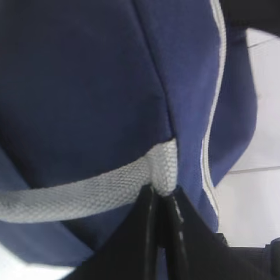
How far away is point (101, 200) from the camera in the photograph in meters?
0.113

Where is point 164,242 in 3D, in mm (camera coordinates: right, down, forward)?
(9, 36, 103)

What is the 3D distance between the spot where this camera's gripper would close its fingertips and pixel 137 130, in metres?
0.034

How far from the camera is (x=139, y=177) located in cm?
11.3

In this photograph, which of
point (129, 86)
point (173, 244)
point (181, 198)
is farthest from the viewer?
point (129, 86)

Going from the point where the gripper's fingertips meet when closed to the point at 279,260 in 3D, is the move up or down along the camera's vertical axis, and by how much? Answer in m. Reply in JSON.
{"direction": "down", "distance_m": 0.183}

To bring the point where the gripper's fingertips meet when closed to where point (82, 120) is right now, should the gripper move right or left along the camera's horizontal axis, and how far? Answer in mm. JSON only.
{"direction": "left", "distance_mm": 36}

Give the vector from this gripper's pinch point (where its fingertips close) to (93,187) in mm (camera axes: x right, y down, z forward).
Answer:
(-28, -9, -5)

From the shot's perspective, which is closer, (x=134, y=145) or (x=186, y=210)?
(x=186, y=210)

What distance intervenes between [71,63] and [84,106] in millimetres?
21

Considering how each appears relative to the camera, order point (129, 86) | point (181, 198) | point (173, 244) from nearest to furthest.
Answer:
point (173, 244)
point (181, 198)
point (129, 86)

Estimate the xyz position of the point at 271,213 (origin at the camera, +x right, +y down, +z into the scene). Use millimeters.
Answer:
(484, 269, 1047)

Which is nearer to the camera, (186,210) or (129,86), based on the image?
(186,210)

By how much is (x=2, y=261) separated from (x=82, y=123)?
0.661 feet

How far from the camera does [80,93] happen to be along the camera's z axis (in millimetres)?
136

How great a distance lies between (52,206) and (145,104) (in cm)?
5.6

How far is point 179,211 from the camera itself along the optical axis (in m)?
0.093

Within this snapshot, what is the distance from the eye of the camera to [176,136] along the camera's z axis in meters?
0.117

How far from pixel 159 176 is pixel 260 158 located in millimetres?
945

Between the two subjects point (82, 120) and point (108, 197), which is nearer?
point (108, 197)

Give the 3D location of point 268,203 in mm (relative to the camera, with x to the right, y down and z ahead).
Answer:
(468, 230, 1034)

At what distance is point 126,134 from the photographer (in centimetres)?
13.1

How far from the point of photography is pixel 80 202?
114 mm

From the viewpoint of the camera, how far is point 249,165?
3.267ft

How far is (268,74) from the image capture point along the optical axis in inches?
32.20

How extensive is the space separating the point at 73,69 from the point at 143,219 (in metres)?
0.082

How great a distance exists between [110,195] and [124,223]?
0.088ft
